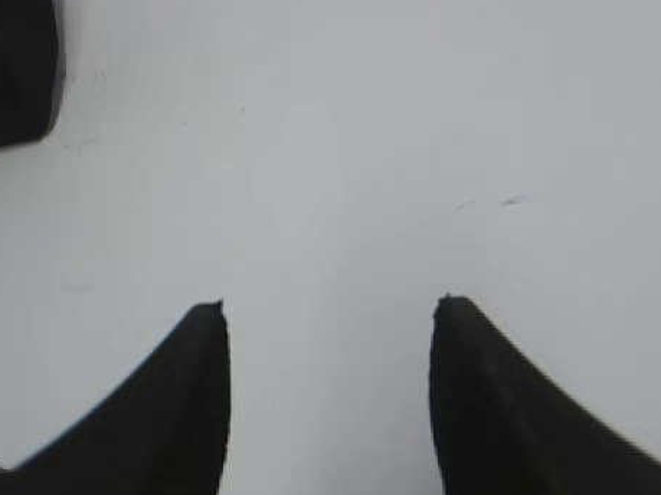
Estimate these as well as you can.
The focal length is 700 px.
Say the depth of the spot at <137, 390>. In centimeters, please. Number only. 9.0
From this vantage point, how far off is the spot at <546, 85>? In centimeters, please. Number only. 41.0
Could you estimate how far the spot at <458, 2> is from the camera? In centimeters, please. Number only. 44.6
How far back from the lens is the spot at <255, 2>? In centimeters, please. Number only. 45.1
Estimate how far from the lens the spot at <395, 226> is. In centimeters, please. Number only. 36.6
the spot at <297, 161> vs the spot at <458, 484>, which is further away spot at <297, 161>
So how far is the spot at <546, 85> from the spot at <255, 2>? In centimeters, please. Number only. 19.1
